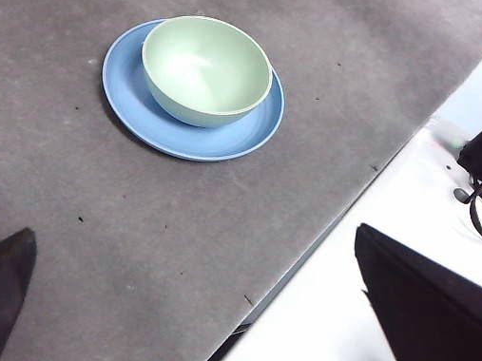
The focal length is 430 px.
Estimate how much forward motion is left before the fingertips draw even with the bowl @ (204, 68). Roughly 40 cm.
